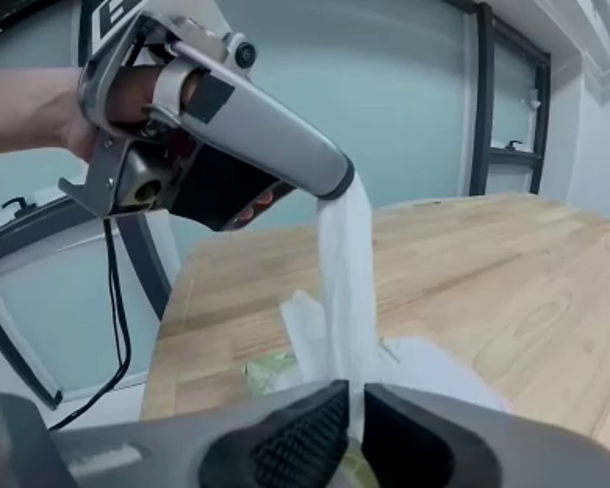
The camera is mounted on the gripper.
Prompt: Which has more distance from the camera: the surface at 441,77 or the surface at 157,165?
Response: The surface at 441,77.

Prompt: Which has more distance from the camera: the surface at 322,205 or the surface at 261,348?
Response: The surface at 261,348.

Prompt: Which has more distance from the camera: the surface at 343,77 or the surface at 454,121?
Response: The surface at 454,121.

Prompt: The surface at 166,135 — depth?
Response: 13.5 cm.

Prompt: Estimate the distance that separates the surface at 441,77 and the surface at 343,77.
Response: 57.2 cm.

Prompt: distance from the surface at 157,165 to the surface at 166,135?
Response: 2.0 cm.

